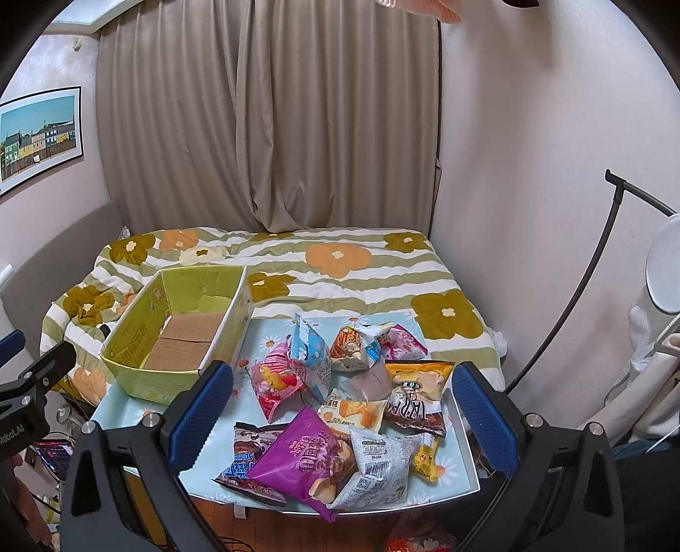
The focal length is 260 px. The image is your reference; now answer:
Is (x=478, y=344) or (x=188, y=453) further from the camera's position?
(x=478, y=344)

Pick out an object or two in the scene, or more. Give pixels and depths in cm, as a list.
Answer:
- purple bag (302, 463): 24.4 cm

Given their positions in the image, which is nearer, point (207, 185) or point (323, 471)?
point (323, 471)

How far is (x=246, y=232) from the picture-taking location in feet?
4.731

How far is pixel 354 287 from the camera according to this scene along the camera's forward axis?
3.317 ft

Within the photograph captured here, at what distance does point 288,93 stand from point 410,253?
105.3 cm

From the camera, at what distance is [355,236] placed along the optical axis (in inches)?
53.68

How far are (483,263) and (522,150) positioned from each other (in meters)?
0.512

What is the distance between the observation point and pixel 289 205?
141.0 centimetres

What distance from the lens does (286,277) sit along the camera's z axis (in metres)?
1.046

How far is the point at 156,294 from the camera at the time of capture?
0.520m

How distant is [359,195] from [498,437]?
1.556 m

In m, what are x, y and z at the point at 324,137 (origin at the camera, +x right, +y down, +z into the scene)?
(-0.089, -0.830, 1.241)

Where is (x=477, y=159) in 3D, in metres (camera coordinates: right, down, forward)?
(0.594, -0.572, 0.920)

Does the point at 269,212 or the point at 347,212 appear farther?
the point at 347,212

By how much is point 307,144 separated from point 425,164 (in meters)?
0.671

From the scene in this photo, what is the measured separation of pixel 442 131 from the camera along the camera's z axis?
3.846 ft

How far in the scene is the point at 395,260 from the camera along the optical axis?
1.141m
